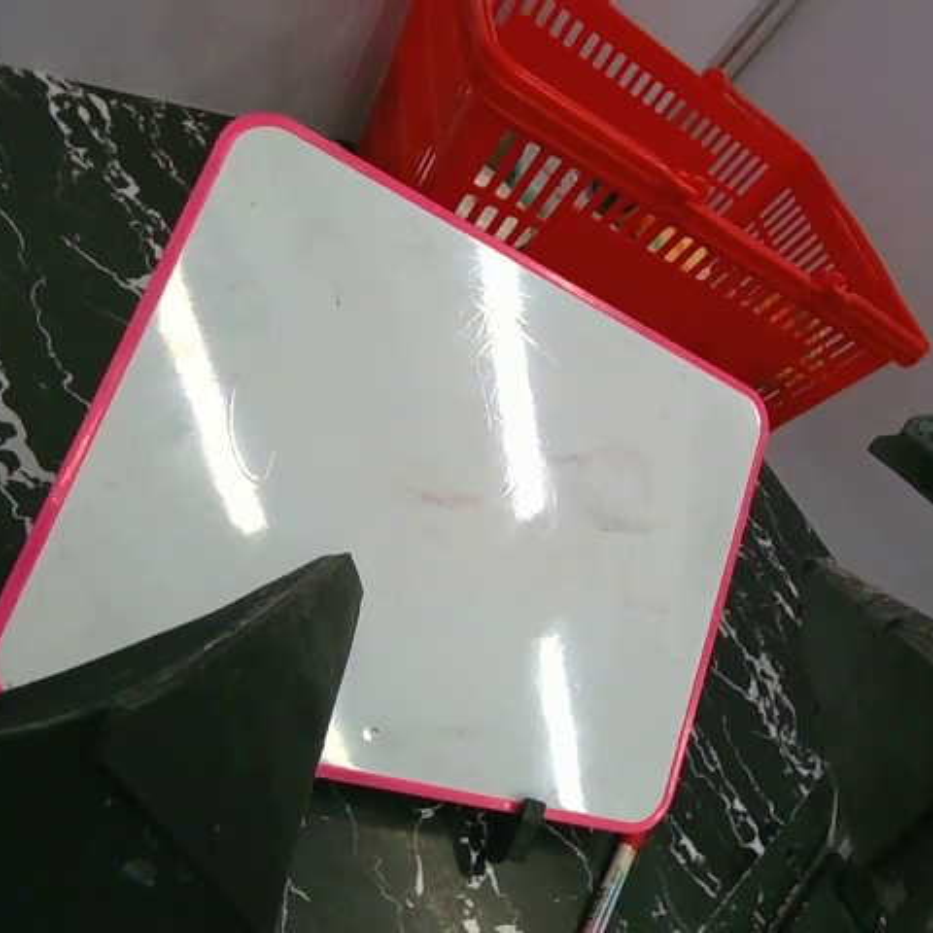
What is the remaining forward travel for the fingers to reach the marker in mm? 13 mm
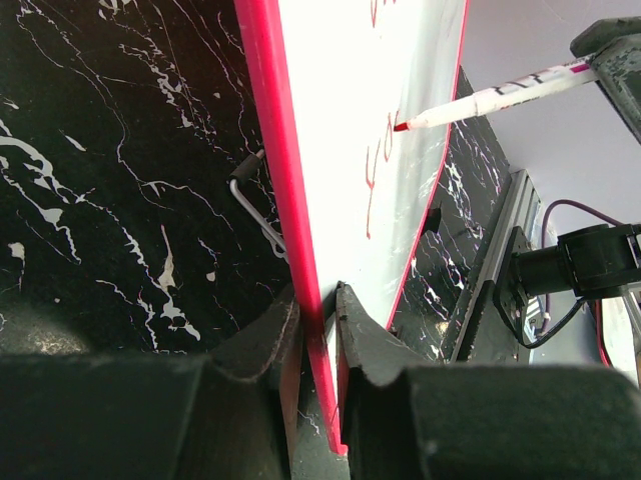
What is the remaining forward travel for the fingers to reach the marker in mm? 66 mm
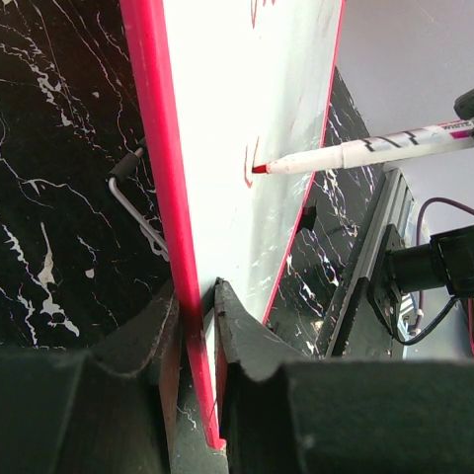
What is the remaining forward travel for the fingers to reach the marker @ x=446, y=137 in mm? 32 mm
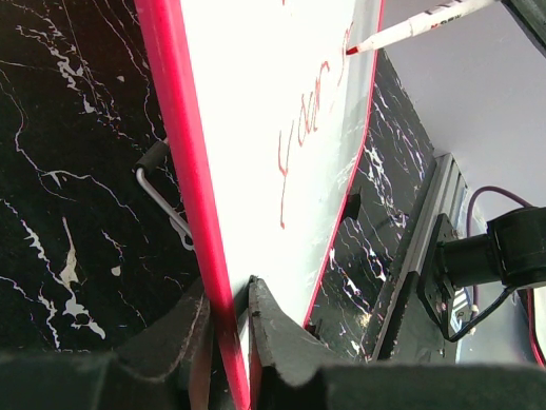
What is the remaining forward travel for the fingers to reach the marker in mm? 145 mm
